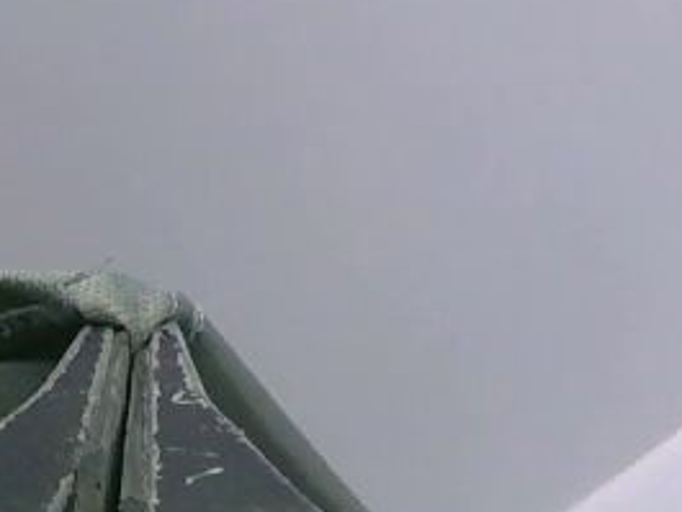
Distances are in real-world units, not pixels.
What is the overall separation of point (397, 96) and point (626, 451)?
51.4 centimetres

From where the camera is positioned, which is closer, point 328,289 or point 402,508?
point 328,289

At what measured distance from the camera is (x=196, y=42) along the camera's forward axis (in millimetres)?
646

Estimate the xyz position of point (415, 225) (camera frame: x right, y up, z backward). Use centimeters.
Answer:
(5.5, 2.4, -79.7)

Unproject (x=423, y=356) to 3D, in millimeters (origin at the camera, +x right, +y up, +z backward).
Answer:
(68, -86, -892)

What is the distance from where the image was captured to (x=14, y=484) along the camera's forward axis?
8.2 centimetres

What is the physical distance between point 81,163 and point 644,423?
631 mm

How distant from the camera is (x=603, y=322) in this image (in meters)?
0.927

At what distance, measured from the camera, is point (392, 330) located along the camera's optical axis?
2.828 feet

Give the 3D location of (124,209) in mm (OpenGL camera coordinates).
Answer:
(-155, 33, -709)

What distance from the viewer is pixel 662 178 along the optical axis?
2.737ft

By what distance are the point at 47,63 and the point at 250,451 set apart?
0.576 metres

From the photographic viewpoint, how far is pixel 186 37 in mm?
641

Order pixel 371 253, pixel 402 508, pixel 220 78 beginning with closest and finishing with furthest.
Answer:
pixel 220 78 < pixel 371 253 < pixel 402 508

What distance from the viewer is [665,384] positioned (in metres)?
1.006

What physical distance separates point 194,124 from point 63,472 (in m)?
0.612

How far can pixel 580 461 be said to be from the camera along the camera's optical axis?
3.445 ft

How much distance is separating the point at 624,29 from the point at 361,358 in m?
0.335

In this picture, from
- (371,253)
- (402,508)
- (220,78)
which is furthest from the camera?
(402,508)

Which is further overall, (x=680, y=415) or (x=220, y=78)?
(x=680, y=415)

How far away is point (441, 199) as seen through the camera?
78.7 cm

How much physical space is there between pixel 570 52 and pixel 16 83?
0.383 meters

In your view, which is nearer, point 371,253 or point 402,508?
point 371,253
